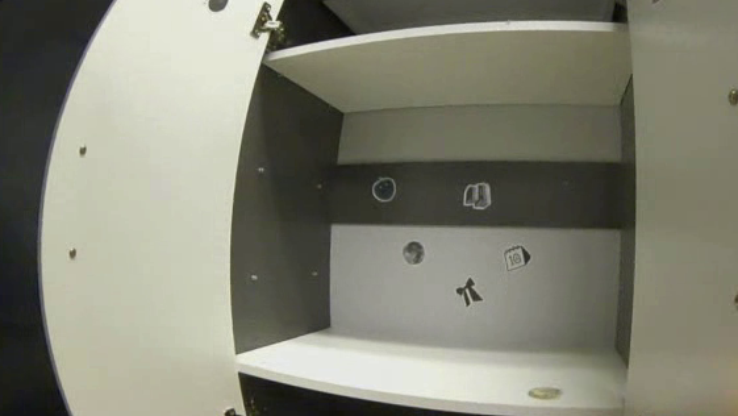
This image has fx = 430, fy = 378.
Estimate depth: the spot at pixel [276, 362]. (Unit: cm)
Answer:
Roughly 51.3 centimeters.
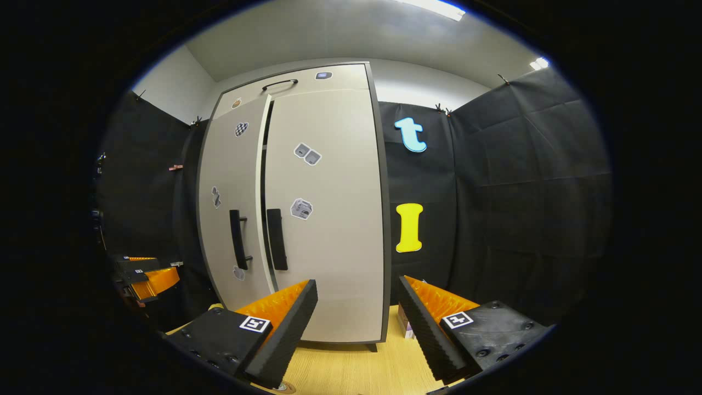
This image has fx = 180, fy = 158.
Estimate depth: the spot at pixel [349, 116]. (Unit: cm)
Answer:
Roughly 34.3 centimeters.
